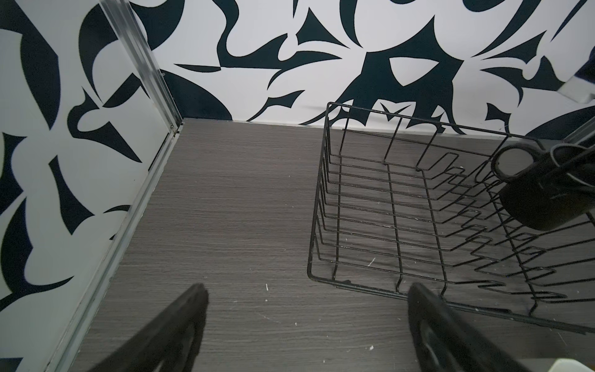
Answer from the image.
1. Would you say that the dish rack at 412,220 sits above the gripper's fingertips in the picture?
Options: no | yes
yes
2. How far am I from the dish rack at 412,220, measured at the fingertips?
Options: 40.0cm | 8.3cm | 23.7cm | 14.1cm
40.0cm
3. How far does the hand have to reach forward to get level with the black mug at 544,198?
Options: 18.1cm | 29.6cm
18.1cm
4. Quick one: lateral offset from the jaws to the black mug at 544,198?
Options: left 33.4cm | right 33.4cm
right 33.4cm
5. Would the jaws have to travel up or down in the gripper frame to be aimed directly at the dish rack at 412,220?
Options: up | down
down
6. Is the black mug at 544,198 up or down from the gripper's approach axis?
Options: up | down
down
